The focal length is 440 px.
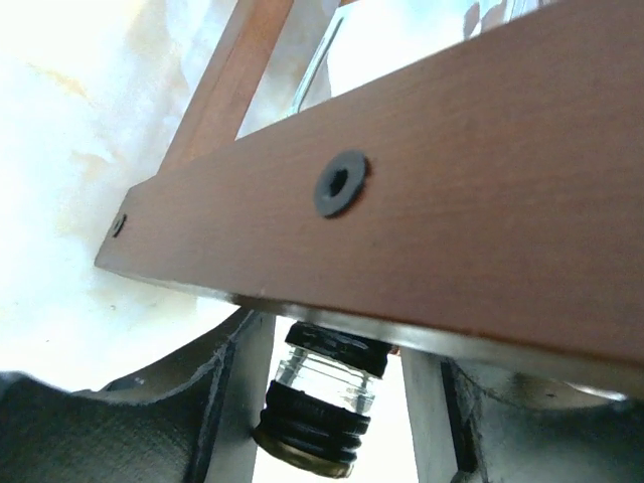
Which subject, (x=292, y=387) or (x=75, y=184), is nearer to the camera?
(x=292, y=387)

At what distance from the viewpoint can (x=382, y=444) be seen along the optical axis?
8.73 inches

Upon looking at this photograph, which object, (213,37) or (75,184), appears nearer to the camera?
(75,184)

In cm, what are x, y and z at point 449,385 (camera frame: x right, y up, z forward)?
(2.3, -2.6, 7.6)

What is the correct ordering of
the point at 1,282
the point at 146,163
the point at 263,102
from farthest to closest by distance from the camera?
1. the point at 263,102
2. the point at 146,163
3. the point at 1,282

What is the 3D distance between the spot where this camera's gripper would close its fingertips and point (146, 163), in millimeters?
80

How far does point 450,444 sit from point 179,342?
0.378 ft

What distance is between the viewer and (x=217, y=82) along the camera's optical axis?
16.3 centimetres

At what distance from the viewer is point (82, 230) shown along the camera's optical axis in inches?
5.62

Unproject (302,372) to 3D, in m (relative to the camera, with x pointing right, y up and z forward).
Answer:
(-0.004, -0.029, 0.098)

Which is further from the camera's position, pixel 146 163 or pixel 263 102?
pixel 263 102

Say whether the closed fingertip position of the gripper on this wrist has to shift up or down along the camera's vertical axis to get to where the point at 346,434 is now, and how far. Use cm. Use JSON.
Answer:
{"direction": "down", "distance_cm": 2.3}

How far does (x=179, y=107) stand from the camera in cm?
16.0

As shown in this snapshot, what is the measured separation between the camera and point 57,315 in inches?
5.48

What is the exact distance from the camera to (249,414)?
0.335 feet

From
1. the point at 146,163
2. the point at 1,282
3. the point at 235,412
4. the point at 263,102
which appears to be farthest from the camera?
the point at 263,102

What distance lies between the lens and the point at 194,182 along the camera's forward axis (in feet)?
0.34

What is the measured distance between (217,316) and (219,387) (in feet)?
0.31

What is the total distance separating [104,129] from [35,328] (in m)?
0.07

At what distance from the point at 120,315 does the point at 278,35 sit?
0.404ft

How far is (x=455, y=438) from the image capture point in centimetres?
7.1

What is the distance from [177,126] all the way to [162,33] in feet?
0.11

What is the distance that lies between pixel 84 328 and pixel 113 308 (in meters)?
0.01

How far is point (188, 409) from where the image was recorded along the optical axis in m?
0.06

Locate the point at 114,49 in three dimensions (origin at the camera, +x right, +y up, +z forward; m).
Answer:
(-0.071, 0.065, 0.148)

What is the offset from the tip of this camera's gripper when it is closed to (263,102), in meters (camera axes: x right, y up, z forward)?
(-0.027, 0.075, 0.026)

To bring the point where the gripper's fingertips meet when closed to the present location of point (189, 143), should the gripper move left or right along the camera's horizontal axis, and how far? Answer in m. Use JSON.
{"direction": "left", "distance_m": 0.051}
